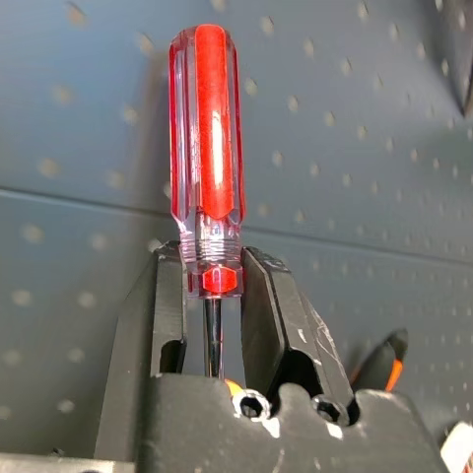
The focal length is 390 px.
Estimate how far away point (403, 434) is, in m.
0.060
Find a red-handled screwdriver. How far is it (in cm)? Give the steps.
Position in the image: (205, 143)
Opposite edges: (171, 202), (242, 200)
Span in the image = √((242 - 171)² + (202 - 200)²) = 71 px
Physical span ≈ 2.2 cm
Distance from the camera = focal length × physical span / span in the image = 390 × 2.2 / 71 = 12.1 cm
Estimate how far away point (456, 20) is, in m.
0.213
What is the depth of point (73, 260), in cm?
14.7
